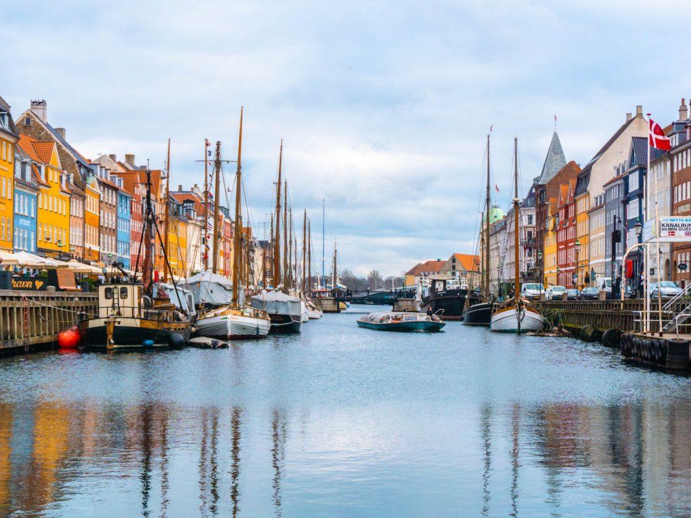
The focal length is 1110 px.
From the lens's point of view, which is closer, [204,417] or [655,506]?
[655,506]

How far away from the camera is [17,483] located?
19.4 metres

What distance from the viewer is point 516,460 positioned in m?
22.6

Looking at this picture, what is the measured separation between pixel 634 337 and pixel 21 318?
3010 cm

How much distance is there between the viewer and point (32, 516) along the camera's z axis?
16807 millimetres

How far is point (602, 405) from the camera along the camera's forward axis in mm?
33472

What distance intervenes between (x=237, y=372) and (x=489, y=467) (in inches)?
1011

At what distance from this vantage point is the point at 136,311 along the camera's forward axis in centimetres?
6070

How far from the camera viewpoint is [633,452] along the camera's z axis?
77.2ft

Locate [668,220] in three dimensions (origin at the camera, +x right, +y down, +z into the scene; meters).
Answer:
(13.52, -1.62, 46.53)

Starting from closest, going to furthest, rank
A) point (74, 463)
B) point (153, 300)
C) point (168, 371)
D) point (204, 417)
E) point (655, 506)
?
point (655, 506) < point (74, 463) < point (204, 417) < point (168, 371) < point (153, 300)

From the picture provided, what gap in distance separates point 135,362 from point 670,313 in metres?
25.1

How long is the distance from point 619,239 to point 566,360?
17546 millimetres

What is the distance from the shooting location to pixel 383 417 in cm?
3066

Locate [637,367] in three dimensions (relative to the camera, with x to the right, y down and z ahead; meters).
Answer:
(12.93, 4.80, 49.13)

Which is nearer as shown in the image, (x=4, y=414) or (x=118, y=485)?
(x=118, y=485)

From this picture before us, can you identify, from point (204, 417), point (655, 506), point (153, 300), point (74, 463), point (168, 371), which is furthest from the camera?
point (153, 300)

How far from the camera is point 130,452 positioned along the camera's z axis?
23.1 meters

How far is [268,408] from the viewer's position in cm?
3259

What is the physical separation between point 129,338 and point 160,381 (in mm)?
19114

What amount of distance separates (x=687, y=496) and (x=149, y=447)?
36.6 ft

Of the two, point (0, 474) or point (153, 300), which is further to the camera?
point (153, 300)

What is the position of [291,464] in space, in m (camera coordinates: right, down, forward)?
(-1.07, 4.06, 21.98)
